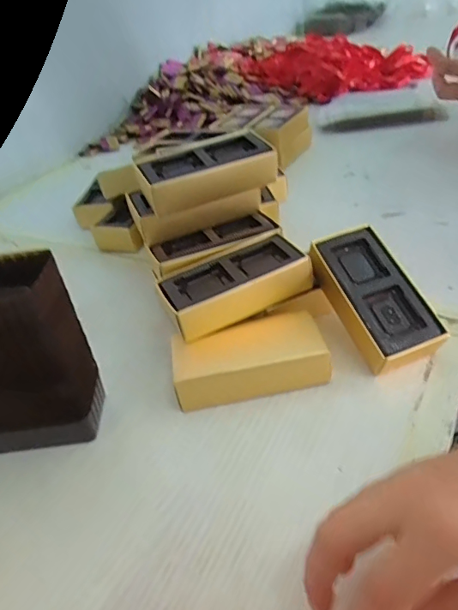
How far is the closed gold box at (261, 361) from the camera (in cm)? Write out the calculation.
Endpoints: (172, 377), (326, 345)
Real span ≈ 12.1 cm
Span in pixels = √((326 − 172)² + (377 − 345)²) = 157 px
Focal length ≈ 480 px
Distance = focal length × real span / span in pixels = 480 × 12.1 / 157 = 37.0 cm
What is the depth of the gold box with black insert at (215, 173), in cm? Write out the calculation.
Endpoints: (141, 192), (276, 151)
Real span ≈ 12.4 cm
Span in pixels = √((276 − 141)² + (192 − 151)²) = 141 px
Distance = focal length × real span / span in pixels = 480 × 12.4 / 141 = 42.2 cm
